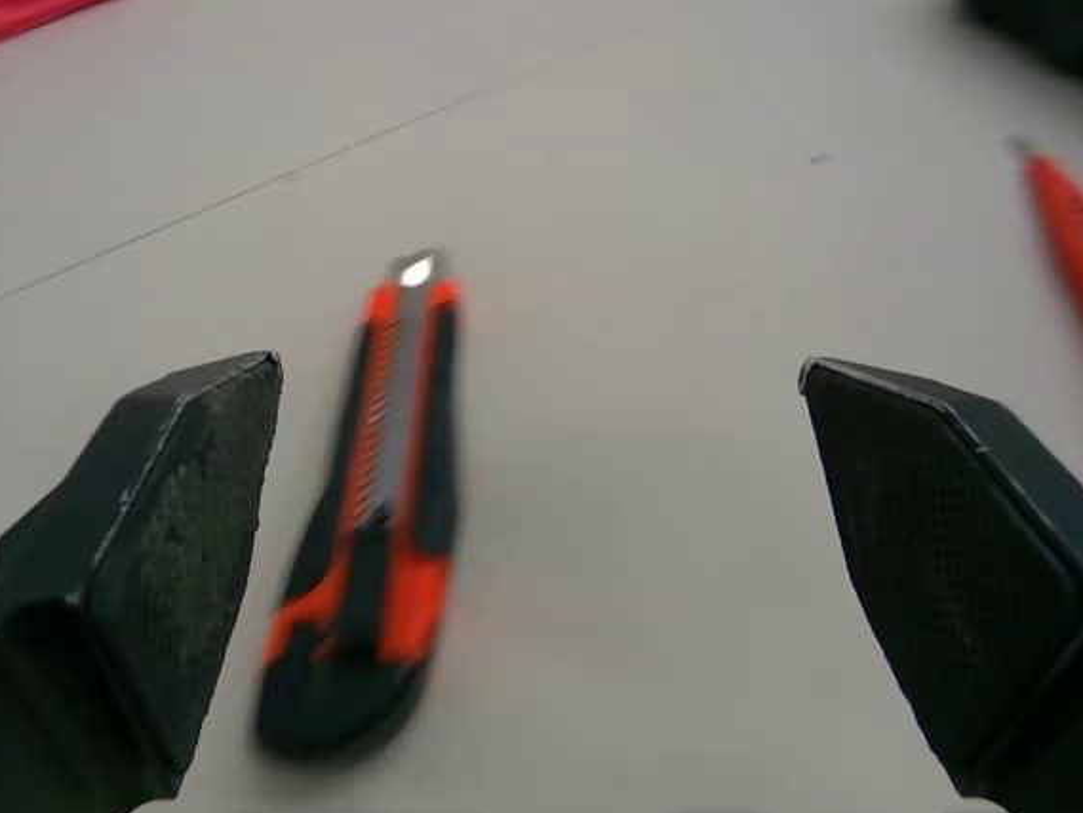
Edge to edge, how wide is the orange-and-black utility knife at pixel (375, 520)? about 1.4 inches
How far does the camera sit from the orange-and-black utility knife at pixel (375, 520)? about 7.0 inches
